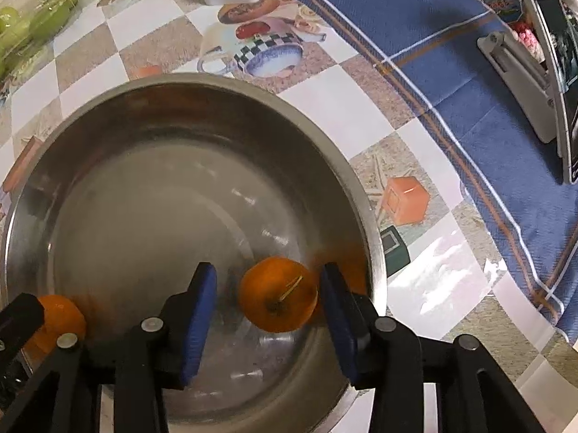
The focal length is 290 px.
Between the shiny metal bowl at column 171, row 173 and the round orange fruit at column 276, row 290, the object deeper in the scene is the shiny metal bowl.
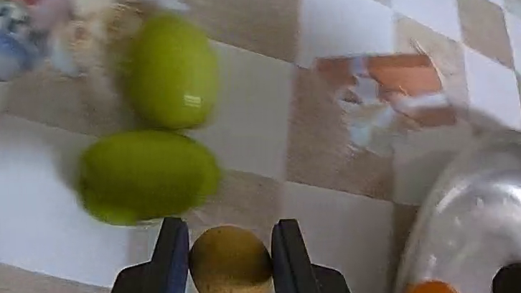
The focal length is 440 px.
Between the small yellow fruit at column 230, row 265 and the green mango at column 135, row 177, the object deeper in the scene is the green mango.
